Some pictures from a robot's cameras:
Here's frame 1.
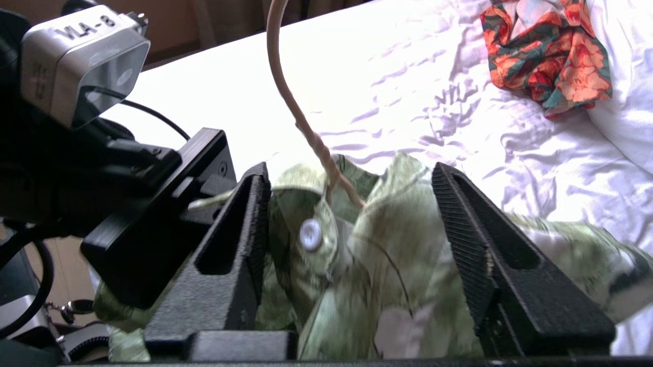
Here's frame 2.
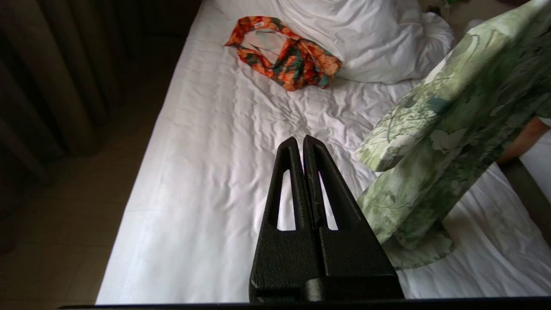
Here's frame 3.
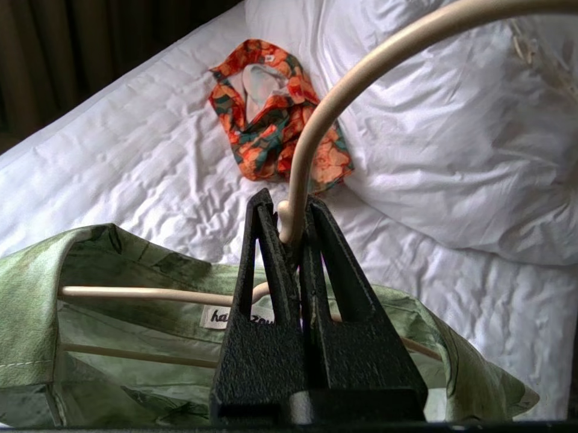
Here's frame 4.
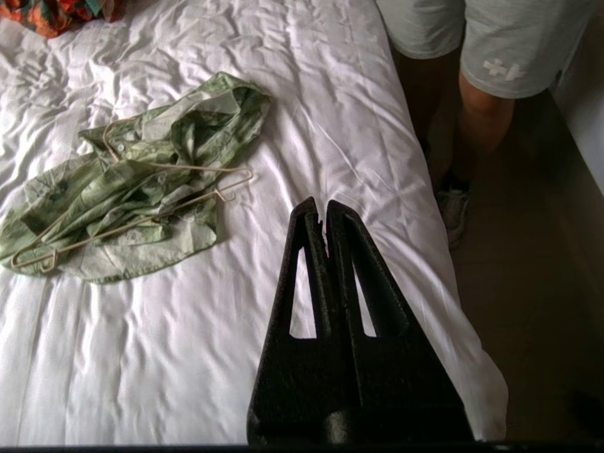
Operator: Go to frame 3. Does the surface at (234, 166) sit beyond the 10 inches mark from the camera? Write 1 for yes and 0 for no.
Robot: 1
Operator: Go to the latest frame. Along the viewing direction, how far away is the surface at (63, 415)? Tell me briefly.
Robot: Approximately 20.7 inches.
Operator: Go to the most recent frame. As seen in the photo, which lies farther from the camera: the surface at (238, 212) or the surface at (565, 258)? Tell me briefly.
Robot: Probably the surface at (565, 258).
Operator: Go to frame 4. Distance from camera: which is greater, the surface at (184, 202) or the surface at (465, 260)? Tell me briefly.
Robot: Looks like the surface at (465, 260).
